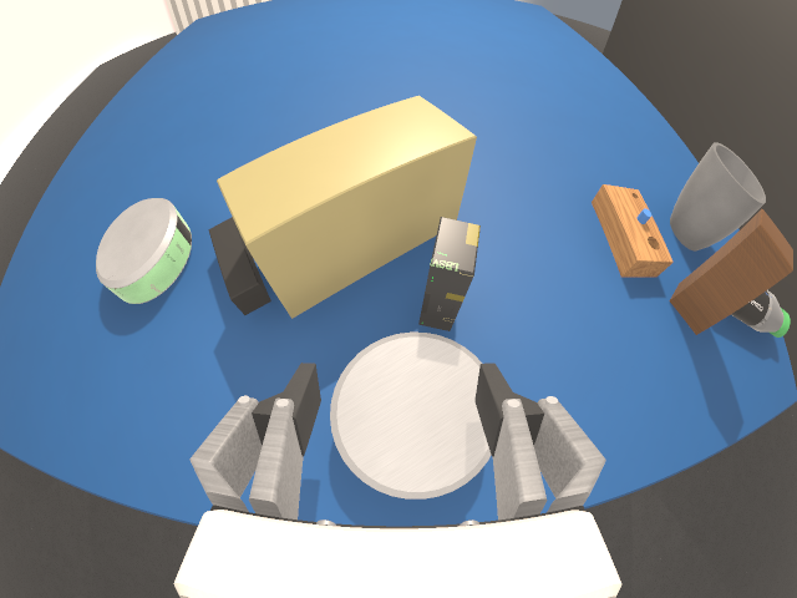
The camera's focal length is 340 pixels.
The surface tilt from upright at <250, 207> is 90°.
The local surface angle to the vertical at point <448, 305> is 0°.
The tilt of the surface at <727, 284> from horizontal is 90°.
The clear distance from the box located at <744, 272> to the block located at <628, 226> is 2.2 centimeters.
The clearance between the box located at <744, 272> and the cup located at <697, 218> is 4.4 centimeters.
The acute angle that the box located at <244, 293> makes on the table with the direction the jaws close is 58°.
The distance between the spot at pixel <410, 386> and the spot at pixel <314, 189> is 10.4 centimeters.
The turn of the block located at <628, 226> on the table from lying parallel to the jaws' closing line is 88°.
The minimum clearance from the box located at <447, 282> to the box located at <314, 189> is 2.9 centimeters.
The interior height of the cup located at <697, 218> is 9.6 centimeters.
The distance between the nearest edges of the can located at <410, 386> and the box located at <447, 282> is 1.6 centimeters.
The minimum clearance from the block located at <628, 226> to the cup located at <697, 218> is 4.9 centimeters.
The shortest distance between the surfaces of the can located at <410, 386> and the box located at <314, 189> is 5.2 centimeters.
